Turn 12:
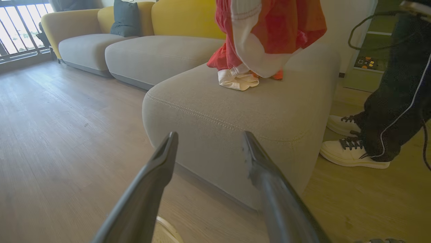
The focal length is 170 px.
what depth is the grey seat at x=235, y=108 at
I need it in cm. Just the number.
41.1

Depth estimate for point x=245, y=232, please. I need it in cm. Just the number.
49.2

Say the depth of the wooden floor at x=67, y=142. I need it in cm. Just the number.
87.1

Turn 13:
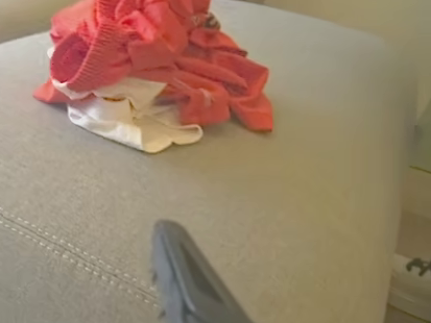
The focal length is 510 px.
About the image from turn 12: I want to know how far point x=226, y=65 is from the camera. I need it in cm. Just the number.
47.0

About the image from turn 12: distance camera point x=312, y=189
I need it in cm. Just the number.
60.3

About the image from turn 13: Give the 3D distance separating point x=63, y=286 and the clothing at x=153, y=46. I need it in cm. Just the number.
21.1

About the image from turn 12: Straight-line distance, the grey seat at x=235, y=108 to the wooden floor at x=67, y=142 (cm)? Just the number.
98.3

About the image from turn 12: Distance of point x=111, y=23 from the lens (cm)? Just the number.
196.5

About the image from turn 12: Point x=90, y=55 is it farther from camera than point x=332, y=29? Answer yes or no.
Yes.

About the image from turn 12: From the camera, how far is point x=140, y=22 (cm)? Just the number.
165.6

